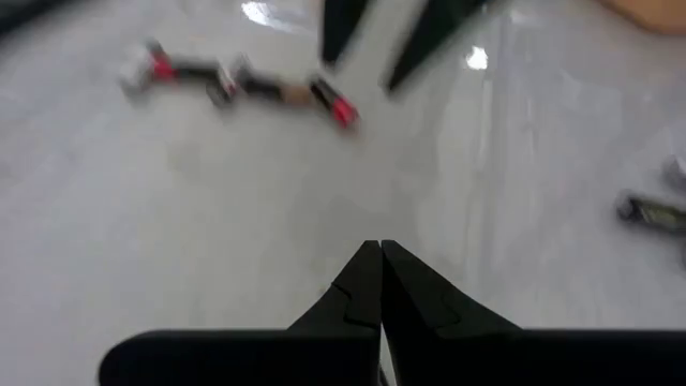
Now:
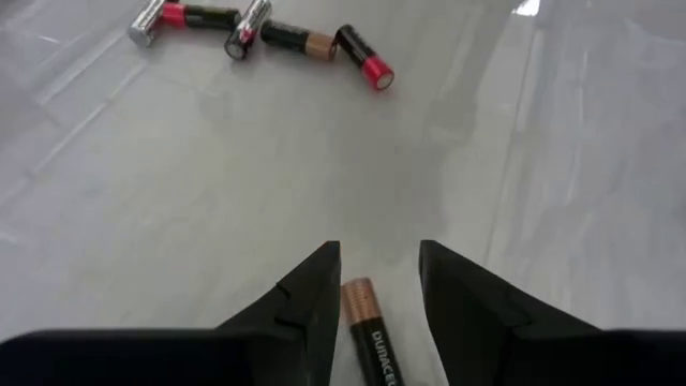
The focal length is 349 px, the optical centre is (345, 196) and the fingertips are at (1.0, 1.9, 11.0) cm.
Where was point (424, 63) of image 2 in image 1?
[388, 110]
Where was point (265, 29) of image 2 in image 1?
[246, 82]
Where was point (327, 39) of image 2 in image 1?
[302, 90]
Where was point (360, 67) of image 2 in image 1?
[331, 114]
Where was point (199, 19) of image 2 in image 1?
[186, 73]
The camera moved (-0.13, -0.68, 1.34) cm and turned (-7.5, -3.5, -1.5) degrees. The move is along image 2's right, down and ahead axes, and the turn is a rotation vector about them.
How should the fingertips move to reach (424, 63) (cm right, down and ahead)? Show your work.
Same point in image 1: (388, 110)
Lens distortion: small
Without the rotation = (388, 110) rotated by (7.5, 3.5, 1.5) degrees = (415, 60)
Shift in x = 415 - 424 = -9 px, too small to triangulate
Depth by eye ≈ 21.9 cm
Right of the camera = (x - centre x) × depth / focal length = (424 - 345) × 21.9 / 349 = 5.0 cm
Down from the camera = (y - centre y) × depth / focal length = (63 - 196) × 21.9 / 349 = -8.3 cm
Offset = (right, down, depth) - fingertips = (5.0, -8.3, 21.9) - (1.0, 1.9, 11.0) = (4.0, -10.2, 10.9) cm
Between the fingers? no
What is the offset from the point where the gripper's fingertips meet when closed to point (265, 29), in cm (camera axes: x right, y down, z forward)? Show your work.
Same point in image 1: (246, 82)
Lens distortion: small
Without the rotation = (246, 82) rotated by (7.5, 3.5, 1.5) degrees = (268, 29)
Shift in x = 268 - 265 = 3 px, too small to triangulate
Depth by eye ≈ 21.7 cm
Right of the camera = (x - centre x) × depth / focal length = (265 - 345) × 21.7 / 349 = -5.0 cm
Down from the camera = (y - centre y) × depth / focal length = (29 - 196) × 21.7 / 349 = -10.4 cm
Offset = (right, down, depth) - fingertips = (-5.0, -10.4, 21.7) - (1.0, 1.9, 11.0) = (-6.0, -12.3, 10.7) cm
Between the fingers? no
